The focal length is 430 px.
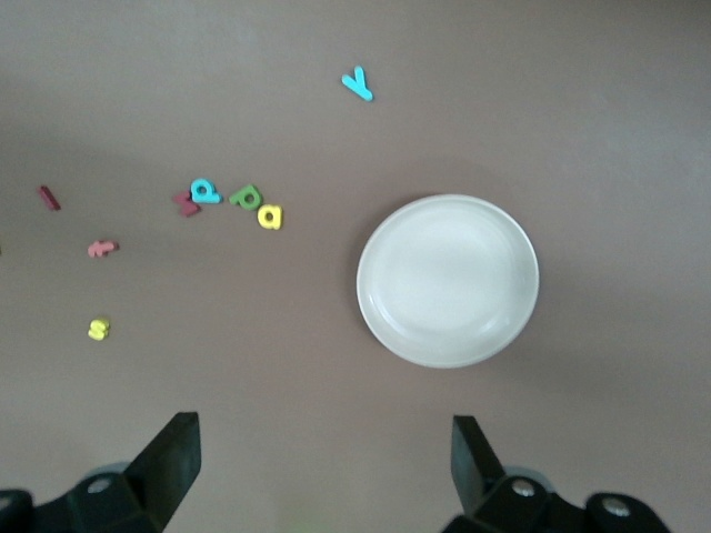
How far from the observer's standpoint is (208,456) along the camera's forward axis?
58.8 cm

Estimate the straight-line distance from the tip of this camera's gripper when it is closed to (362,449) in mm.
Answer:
442

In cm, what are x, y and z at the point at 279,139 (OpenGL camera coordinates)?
(-8.5, 13.9, -46.4)

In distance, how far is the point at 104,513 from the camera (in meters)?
0.096

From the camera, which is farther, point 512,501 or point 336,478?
point 336,478

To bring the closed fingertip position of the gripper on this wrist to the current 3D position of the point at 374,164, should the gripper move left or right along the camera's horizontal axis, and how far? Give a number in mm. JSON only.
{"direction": "right", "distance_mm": 29}

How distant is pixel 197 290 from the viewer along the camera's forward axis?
0.520 meters

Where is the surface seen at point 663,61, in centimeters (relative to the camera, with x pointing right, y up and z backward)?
(30.3, 20.5, -42.2)

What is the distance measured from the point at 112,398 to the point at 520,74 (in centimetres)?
63.2

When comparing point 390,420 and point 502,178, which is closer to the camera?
point 502,178

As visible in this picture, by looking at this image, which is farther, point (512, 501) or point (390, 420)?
point (390, 420)

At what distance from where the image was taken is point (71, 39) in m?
0.449

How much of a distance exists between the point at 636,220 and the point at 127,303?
1.974 feet

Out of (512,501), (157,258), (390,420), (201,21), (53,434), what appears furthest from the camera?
(53,434)

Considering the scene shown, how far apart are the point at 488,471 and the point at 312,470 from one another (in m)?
0.527

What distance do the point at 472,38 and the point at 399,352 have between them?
0.344 meters

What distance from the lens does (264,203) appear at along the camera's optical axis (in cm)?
48.5

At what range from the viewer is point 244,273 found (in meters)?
0.510

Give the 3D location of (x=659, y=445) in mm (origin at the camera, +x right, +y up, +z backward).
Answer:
(380, -224, -538)

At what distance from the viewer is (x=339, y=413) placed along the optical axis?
55.5cm

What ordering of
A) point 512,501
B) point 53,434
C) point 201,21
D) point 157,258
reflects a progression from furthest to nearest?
1. point 53,434
2. point 157,258
3. point 201,21
4. point 512,501

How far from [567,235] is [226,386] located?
45.3cm

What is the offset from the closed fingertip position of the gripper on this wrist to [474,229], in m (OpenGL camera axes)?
(0.138, 0.102, -0.306)

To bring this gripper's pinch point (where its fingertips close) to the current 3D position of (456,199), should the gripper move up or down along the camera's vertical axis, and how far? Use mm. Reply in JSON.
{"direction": "up", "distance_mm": 132}

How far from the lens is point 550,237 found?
47.6cm

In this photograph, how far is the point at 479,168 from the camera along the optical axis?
1.510ft

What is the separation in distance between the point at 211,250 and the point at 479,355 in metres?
0.337
